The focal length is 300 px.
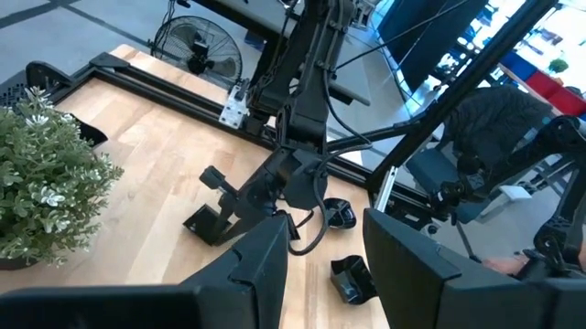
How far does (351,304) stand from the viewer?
1.761 feet

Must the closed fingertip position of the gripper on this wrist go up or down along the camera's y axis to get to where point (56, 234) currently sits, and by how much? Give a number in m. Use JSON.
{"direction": "down", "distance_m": 0.049}

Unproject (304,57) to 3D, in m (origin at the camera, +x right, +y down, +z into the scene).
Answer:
(0.018, -0.219, 0.588)

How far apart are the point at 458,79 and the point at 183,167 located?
0.613m

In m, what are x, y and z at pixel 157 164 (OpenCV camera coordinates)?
(-0.261, -0.006, 0.560)

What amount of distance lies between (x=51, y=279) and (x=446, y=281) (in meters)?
0.471

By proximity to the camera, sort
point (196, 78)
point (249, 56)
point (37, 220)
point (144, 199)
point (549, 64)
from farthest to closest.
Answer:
point (549, 64) → point (249, 56) → point (196, 78) → point (144, 199) → point (37, 220)

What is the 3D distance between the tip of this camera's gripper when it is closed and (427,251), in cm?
4.4

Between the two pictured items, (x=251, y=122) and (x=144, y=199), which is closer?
(x=144, y=199)

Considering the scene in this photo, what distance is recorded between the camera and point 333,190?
0.756 m

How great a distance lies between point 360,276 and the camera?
1.819ft

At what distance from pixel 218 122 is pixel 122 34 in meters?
2.089

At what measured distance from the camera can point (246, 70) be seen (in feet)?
8.118

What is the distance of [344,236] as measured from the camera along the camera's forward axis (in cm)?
65.7

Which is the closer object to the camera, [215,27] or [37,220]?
[37,220]

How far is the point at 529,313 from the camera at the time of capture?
3.9 cm

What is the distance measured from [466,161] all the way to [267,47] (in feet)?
5.012

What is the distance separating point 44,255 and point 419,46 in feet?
14.869

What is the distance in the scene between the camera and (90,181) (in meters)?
0.299

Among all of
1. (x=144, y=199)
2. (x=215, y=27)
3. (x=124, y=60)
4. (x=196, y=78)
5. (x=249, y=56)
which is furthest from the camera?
(x=249, y=56)

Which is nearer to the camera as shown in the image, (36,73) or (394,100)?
(36,73)

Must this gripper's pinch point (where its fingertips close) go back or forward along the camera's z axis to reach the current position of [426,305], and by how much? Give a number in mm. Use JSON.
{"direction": "back", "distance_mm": 45}

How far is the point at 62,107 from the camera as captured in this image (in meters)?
0.544

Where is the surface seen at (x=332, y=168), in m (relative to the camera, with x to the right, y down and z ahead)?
(0.101, 0.003, 0.799)

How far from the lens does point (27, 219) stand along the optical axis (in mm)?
275

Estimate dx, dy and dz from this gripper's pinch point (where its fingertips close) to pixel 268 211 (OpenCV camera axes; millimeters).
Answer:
(-48, 43, 308)

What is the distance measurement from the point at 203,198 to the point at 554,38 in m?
4.655
